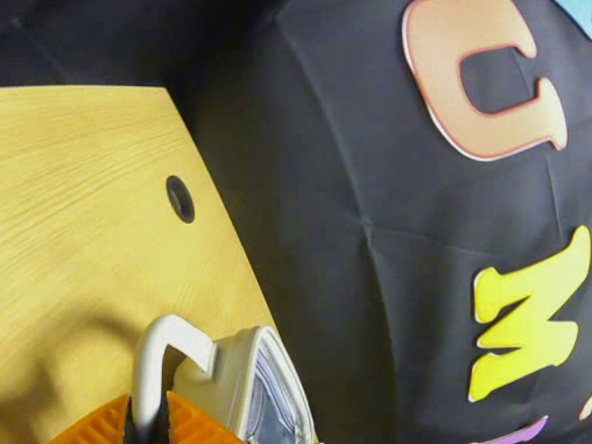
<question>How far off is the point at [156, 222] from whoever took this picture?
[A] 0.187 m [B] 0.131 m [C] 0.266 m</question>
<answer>[C]</answer>
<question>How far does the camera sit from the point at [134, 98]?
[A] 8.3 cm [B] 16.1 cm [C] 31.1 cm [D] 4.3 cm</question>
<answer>[C]</answer>
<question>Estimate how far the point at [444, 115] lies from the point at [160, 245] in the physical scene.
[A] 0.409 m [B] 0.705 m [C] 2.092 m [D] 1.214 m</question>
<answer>[A]</answer>
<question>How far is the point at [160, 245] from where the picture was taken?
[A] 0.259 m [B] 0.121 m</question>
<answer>[A]</answer>
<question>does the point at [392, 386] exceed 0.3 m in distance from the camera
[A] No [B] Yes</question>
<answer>[B]</answer>
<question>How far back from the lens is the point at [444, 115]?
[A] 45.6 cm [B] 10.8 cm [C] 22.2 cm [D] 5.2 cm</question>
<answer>[A]</answer>
